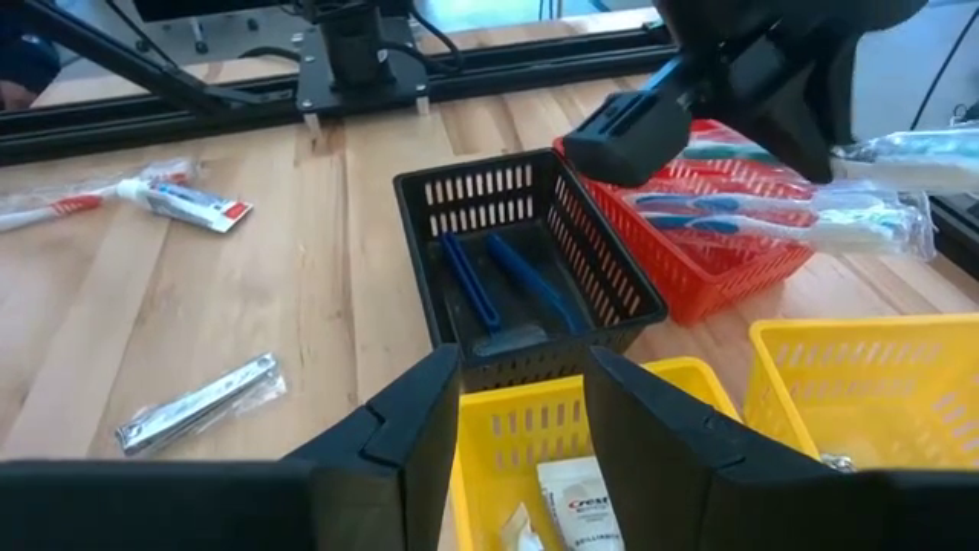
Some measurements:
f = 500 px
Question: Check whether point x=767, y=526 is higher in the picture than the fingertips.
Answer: no

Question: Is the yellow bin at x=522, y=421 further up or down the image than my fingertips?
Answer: down

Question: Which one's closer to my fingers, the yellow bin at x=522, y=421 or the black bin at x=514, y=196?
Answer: yellow bin

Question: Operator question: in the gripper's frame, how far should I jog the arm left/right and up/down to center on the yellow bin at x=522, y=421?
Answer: right: 0.5 cm, then down: 7.6 cm

